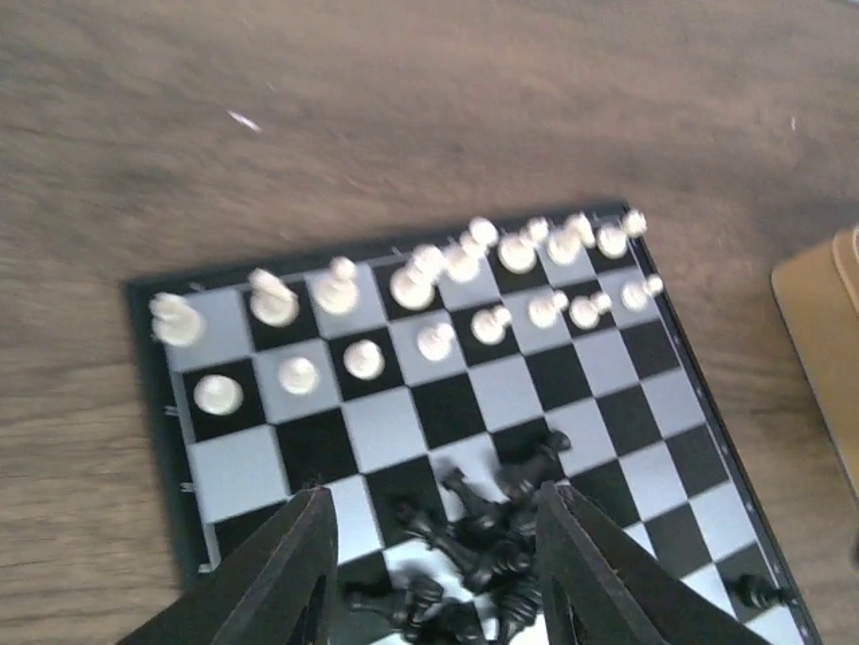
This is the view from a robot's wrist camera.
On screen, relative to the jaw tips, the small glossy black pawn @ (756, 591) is lower.
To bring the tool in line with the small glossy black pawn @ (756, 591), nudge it right.
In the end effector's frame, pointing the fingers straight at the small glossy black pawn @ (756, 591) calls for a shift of 15.8cm right and 15.5cm down.
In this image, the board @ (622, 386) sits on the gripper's right.
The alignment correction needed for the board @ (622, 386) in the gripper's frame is 9.9cm right and 7.5cm down.
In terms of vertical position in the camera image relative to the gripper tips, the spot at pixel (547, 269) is further up.
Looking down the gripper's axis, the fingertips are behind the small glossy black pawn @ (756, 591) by 10.7cm.
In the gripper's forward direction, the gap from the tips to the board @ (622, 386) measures 17.0cm.
